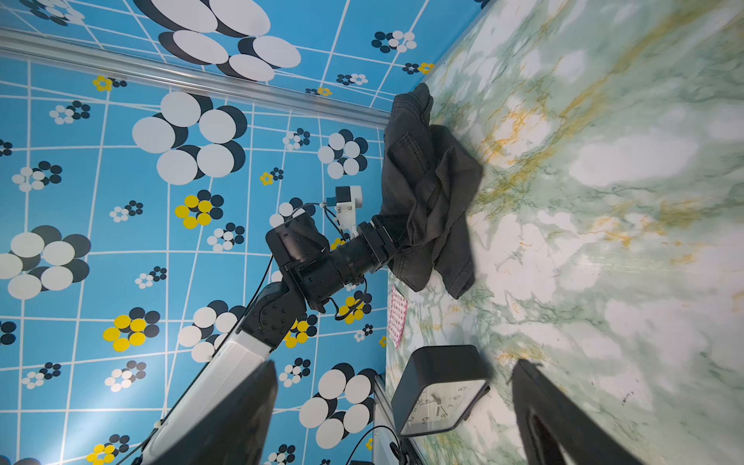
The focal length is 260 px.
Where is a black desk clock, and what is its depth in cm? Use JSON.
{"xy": [443, 383], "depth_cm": 30.4}
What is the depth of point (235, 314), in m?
0.657
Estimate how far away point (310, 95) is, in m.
0.692
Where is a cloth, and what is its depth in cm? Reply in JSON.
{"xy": [432, 175], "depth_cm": 38.7}
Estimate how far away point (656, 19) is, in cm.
19.6
